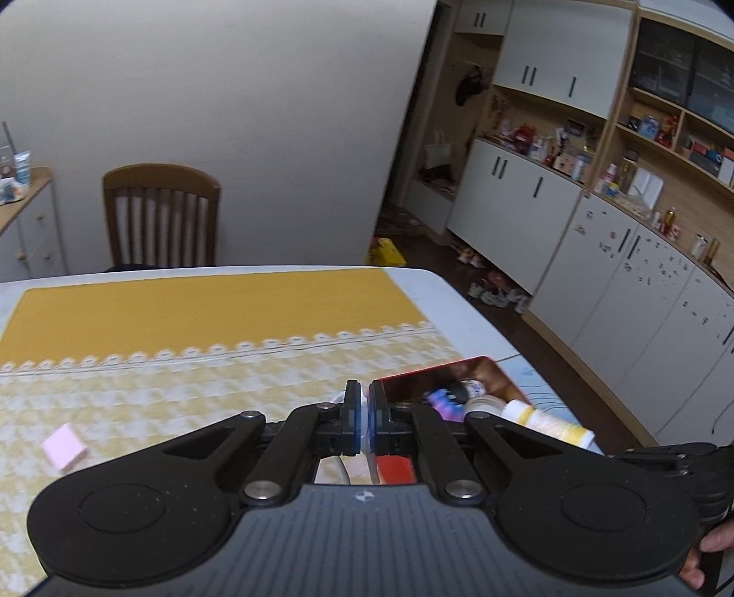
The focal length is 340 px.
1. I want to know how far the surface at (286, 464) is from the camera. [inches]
2.7 in
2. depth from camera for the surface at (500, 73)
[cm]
194.1 cm
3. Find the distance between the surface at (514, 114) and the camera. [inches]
88.1 in
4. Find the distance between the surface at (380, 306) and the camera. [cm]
55.9 cm
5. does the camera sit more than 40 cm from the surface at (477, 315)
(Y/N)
Y
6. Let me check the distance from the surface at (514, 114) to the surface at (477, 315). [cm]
244.7 cm
